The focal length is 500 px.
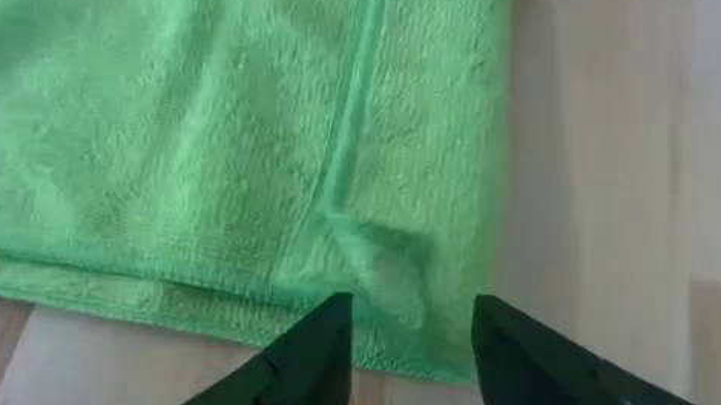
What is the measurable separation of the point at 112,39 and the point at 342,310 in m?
0.13

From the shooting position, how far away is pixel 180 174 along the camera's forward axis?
0.15 metres

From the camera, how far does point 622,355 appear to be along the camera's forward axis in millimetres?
134

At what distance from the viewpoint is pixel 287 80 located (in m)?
0.16

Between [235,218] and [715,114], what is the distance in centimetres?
16.0

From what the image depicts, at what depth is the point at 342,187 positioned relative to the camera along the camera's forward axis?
0.14 metres

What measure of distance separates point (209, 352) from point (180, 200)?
4.3 cm

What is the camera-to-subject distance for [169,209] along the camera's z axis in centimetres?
14.2

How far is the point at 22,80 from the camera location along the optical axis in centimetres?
15.8

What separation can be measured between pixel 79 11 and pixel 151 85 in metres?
0.04

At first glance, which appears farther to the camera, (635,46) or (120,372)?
(635,46)

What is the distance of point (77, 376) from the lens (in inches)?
5.09

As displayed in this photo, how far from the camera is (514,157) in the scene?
156 millimetres

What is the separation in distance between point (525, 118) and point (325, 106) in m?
0.06

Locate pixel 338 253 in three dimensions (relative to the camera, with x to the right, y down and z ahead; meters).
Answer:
(-0.006, 0.014, 0.136)

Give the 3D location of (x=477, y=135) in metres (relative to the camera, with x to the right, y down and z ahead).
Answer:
(0.035, -0.019, 0.146)

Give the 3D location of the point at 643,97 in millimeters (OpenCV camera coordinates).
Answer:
(95, -35, 165)

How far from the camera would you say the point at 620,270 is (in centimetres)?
14.3
